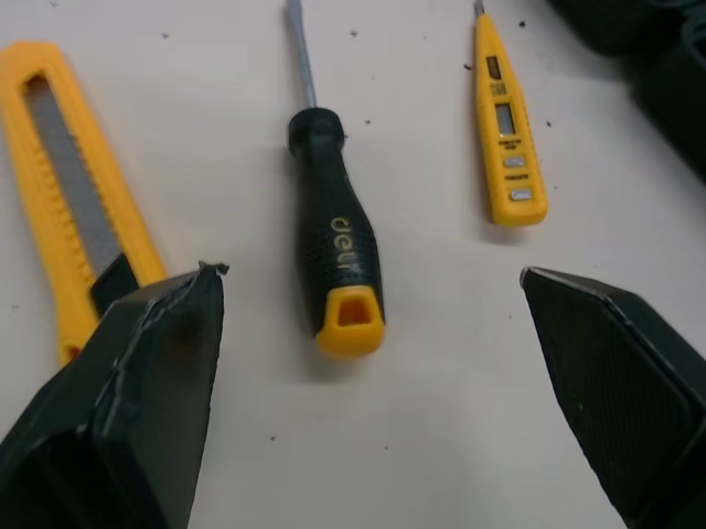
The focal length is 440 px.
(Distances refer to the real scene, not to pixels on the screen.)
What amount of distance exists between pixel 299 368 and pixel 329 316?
0.080 ft

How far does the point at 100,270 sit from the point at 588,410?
0.136m

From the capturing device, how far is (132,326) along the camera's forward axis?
6.3 centimetres

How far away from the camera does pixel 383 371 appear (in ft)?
0.468

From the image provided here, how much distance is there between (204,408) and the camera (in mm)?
83

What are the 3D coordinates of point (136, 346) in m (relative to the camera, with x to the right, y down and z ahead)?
(-0.030, 0.012, 0.060)

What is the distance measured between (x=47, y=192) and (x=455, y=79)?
0.557 ft

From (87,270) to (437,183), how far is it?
5.09 inches

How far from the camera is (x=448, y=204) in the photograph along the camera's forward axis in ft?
0.567

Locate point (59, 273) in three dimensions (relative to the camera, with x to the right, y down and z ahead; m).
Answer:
(-0.091, 0.003, 0.132)

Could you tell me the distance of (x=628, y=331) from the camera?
0.066 metres

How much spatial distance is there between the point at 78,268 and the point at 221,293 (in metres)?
0.065

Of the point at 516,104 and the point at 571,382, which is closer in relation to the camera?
the point at 571,382

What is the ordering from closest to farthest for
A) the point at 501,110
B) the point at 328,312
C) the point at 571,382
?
the point at 571,382, the point at 328,312, the point at 501,110

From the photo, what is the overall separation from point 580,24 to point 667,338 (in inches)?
7.84

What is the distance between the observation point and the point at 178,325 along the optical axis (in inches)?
2.84

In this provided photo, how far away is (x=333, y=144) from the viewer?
158 mm

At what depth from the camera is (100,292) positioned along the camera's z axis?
0.430 feet

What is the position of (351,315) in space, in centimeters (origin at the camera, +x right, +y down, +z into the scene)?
(-0.1, 1.6, 13.3)

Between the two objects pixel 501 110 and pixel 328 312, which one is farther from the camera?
pixel 501 110

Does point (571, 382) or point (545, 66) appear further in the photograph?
point (545, 66)

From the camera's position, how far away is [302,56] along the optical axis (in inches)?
7.56

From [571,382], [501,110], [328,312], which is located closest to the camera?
[571,382]
